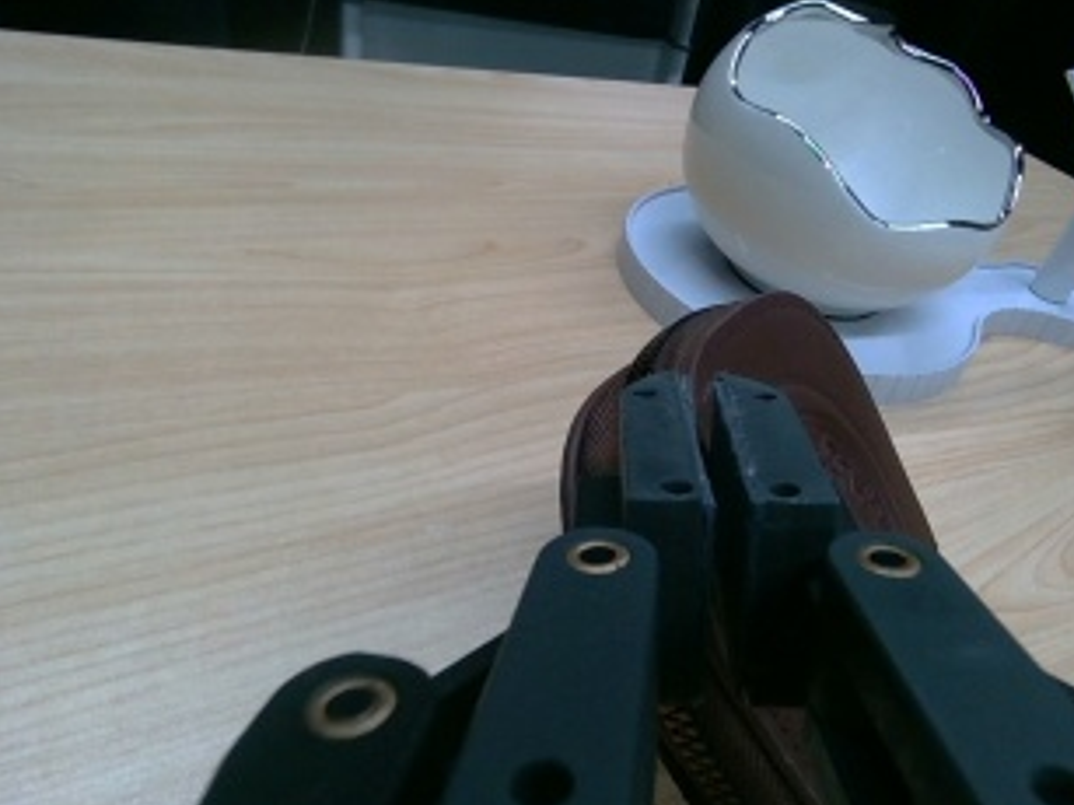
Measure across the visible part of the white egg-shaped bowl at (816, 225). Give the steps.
Physical size ≈ 12.7 cm
Opposite edges: (702, 87), (989, 253)
Apparent size = √((989 − 702)² + (253 − 87)²) = 332 px
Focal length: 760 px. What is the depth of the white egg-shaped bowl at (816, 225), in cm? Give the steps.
Depth = focal length × physical size / apparent size = 760 × 12.7 / 332 = 29.1 cm
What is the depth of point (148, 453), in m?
0.20
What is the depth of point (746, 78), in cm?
30.7
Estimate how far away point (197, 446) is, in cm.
21.0
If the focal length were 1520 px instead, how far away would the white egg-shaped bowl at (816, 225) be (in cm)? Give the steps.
Depth = focal length × physical size / apparent size = 1520 × 12.7 / 332 = 58.1 cm
